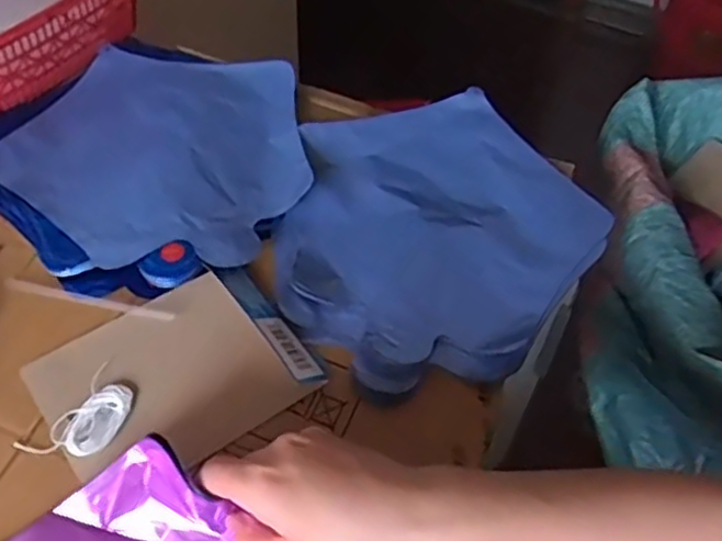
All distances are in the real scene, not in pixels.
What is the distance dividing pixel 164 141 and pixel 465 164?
23.8 centimetres

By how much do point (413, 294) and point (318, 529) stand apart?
0.193m

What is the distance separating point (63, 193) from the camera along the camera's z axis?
1.733 ft

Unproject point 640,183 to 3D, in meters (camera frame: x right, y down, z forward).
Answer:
(0.250, -0.078, 0.652)

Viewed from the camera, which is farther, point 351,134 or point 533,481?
point 351,134

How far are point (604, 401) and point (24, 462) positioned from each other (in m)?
0.495

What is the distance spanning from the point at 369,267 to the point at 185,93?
0.232m

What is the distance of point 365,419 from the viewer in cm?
45.3

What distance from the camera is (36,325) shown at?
47.1 centimetres

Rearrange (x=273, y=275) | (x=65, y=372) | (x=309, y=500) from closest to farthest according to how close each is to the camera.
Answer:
1. (x=309, y=500)
2. (x=65, y=372)
3. (x=273, y=275)

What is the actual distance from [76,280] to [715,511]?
0.411 metres

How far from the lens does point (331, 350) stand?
1.560 feet

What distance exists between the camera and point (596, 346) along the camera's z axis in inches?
29.32

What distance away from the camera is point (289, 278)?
492 millimetres

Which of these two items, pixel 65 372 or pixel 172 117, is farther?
pixel 172 117

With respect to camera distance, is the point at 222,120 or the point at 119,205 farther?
the point at 222,120

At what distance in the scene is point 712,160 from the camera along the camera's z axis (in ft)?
2.475

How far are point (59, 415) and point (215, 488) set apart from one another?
0.129 metres

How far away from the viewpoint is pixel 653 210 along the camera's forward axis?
633 millimetres

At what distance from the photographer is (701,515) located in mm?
374

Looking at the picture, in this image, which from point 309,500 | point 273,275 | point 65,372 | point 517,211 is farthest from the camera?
point 517,211

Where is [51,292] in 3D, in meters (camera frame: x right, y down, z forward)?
(-0.206, 0.015, 0.488)

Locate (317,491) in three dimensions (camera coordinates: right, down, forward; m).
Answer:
(-0.020, 0.104, 0.342)
